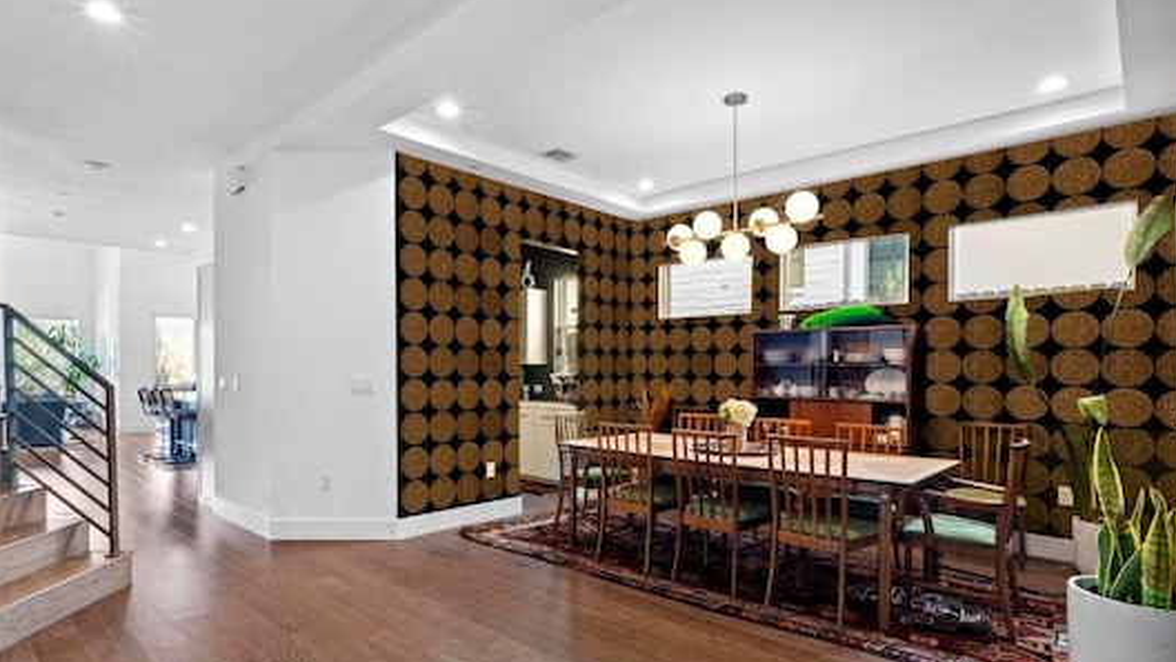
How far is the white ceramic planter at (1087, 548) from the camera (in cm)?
387.1
